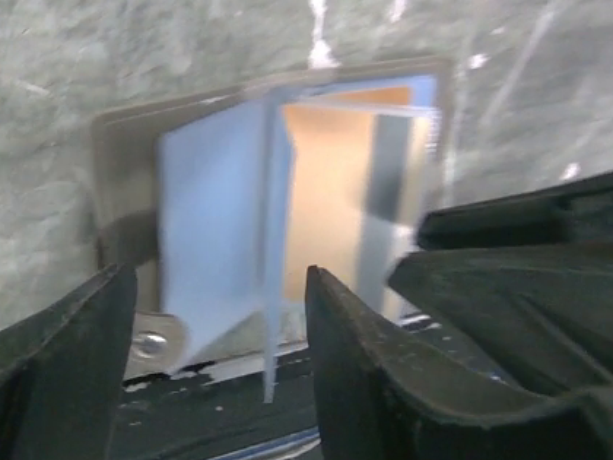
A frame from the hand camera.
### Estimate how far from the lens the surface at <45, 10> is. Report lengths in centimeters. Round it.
Around 16 cm.

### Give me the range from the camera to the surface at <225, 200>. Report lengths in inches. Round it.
About 9 in from the camera.

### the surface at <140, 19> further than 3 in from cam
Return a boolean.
True

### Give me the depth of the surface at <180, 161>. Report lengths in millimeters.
Depth: 207 mm.

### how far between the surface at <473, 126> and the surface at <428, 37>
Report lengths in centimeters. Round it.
Approximately 6 cm.

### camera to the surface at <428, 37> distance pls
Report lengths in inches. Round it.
I'd say 9 in.

